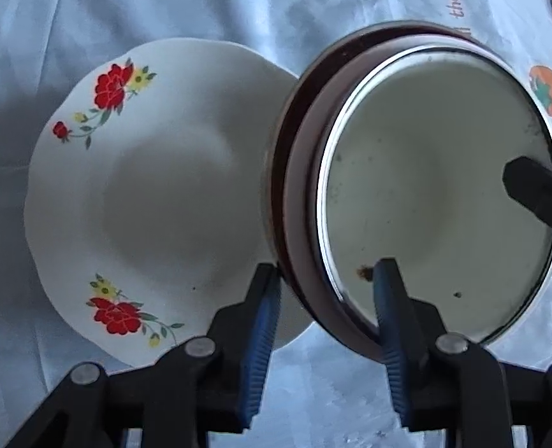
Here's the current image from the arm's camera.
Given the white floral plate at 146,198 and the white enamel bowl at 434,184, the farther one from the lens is the white floral plate.
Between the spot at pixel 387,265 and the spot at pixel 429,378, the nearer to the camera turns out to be the spot at pixel 429,378.
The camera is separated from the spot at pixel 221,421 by 73 mm.
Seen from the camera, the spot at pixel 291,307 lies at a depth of 199 mm.
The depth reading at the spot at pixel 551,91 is 282 mm.
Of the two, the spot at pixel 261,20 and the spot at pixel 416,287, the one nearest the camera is the spot at pixel 416,287.
